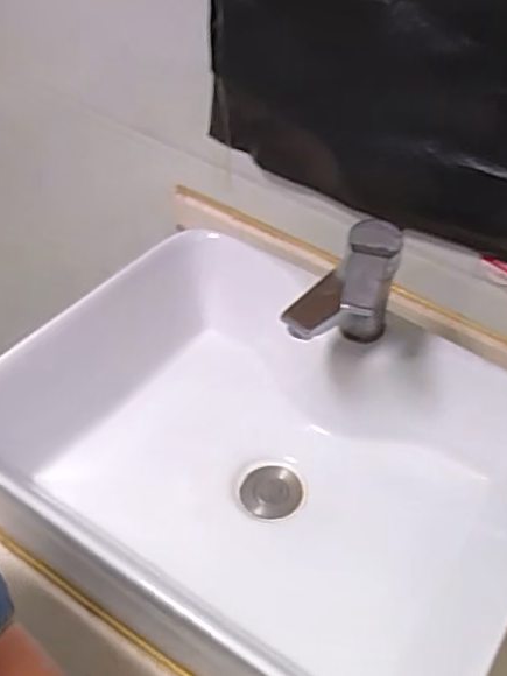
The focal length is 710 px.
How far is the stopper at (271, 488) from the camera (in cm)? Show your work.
Edges: (238, 492), (304, 492)
Real size: about 6.5 cm
Size in the image = 304 - 238 = 66 px
Depth = focal length * real size / size in the image = 710 * 6.5 / 66 = 69.9 cm
